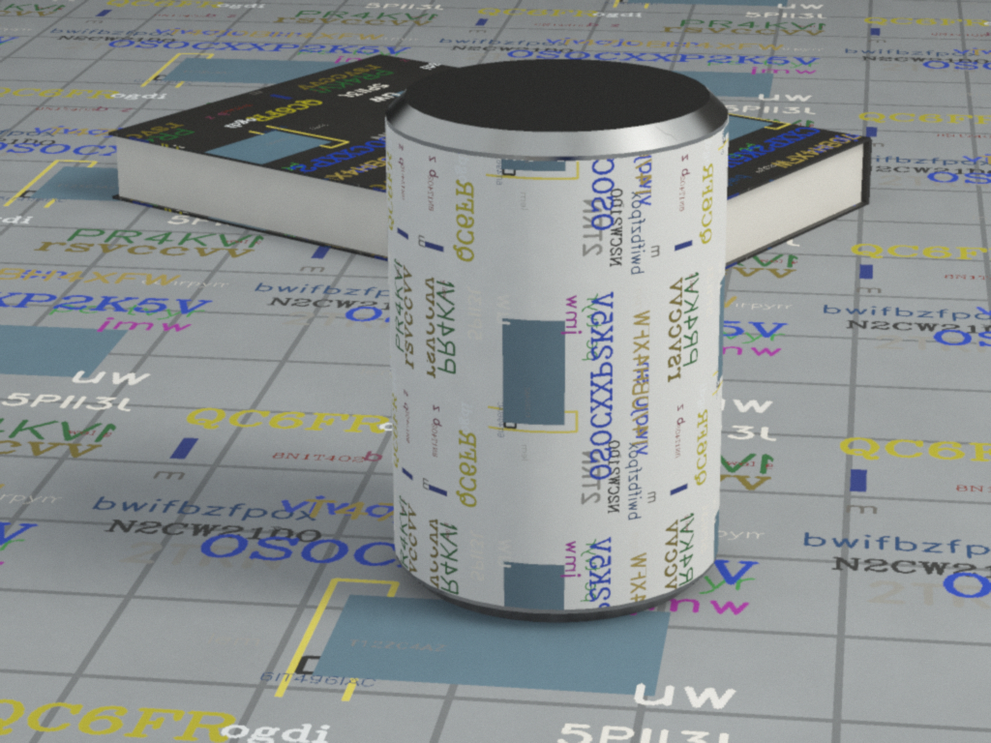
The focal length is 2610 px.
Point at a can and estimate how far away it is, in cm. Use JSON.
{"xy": [556, 335], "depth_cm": 54.2}
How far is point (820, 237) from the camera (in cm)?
83.8
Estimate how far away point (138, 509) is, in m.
0.631
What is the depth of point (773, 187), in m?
0.824
